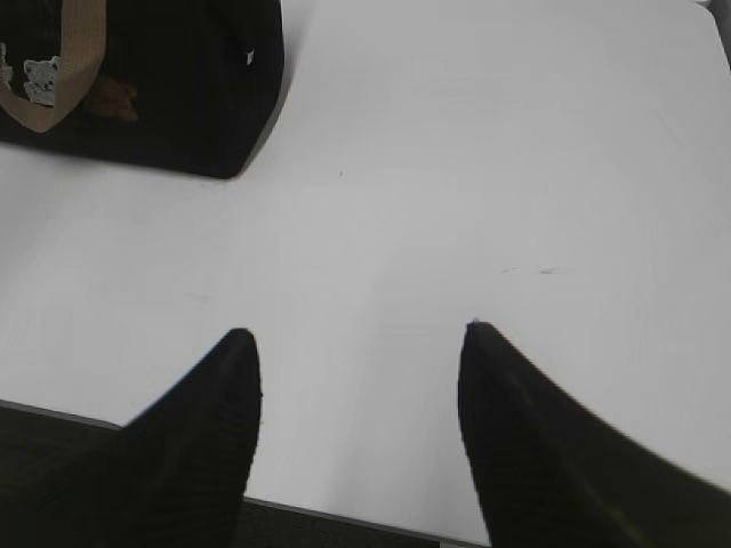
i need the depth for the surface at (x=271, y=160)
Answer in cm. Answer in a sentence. Along the camera's viewing axis, the surface at (x=271, y=160) is 47.3 cm out.
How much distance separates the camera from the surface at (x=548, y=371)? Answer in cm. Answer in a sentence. The distance between the lens and the surface at (x=548, y=371) is 36.5 cm.
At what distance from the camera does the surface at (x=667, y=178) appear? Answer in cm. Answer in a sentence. From where the picture was taken, the surface at (x=667, y=178) is about 46.9 cm away.
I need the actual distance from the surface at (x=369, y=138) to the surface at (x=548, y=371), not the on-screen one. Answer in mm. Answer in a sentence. The segment joining the surface at (x=369, y=138) and the surface at (x=548, y=371) has a length of 246 mm.
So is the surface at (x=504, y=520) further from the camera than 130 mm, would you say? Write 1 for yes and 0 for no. 0
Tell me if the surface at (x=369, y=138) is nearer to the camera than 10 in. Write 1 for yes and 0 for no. 0
